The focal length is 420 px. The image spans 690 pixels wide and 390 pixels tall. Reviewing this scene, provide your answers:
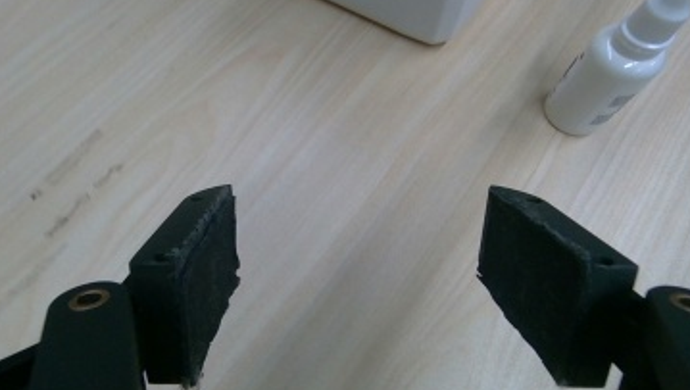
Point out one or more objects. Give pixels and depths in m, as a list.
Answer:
- bottle (623, 62): 0.178 m

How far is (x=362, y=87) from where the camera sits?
0.236m

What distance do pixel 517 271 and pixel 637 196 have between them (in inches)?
6.41

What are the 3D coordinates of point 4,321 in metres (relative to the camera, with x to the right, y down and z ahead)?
(-0.161, 0.060, 0.189)

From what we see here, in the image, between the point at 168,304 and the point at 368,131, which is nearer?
the point at 168,304

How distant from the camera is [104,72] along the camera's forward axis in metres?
0.242

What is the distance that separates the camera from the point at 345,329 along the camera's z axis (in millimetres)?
189

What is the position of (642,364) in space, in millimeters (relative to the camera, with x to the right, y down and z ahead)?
(45, 26, 66)

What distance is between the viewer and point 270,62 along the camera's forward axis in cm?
24.3

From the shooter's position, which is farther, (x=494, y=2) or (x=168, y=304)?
(x=494, y=2)

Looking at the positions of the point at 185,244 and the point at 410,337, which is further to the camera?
the point at 410,337

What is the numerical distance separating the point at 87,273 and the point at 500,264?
191mm

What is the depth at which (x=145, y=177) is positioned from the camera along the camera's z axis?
21.6cm

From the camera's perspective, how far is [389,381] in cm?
18.1

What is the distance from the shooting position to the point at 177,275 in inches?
2.66

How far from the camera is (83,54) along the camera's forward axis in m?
0.247

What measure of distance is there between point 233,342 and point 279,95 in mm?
133

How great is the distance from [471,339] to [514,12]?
193 millimetres
